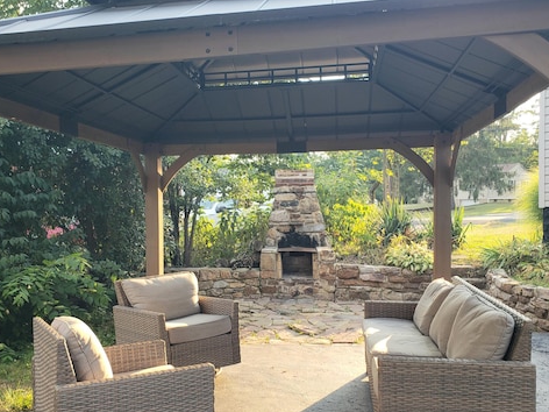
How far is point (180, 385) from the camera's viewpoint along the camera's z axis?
103 inches

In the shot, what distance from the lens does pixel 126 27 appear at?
2.38m

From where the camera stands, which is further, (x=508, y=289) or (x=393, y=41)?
(x=508, y=289)

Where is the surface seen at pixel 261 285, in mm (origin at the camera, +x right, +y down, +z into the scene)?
(-224, 1316, 8456)

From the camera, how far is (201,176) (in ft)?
29.3

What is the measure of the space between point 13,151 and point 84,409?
4.68 meters

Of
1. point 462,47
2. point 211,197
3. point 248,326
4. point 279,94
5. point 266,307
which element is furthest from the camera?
point 211,197

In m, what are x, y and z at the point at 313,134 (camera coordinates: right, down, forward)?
(0.46, -0.84, 6.04)

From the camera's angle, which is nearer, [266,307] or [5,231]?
[5,231]

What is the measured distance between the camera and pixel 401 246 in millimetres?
8615

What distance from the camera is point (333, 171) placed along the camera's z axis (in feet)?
37.4

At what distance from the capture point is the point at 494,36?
7.43 ft

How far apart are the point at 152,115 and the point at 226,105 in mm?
823

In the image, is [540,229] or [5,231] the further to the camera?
[540,229]

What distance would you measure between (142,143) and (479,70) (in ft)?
12.3

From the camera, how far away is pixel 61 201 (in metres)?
6.85

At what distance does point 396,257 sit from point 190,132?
4.09 metres

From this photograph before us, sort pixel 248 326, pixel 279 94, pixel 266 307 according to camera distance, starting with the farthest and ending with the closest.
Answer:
pixel 266 307 → pixel 248 326 → pixel 279 94

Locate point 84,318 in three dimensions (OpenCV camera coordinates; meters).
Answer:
(-2.40, 1.42, 6.40)

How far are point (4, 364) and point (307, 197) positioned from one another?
17.4 ft

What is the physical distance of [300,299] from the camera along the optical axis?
324 inches

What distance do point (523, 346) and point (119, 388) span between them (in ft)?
6.91

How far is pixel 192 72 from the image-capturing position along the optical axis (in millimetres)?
4979
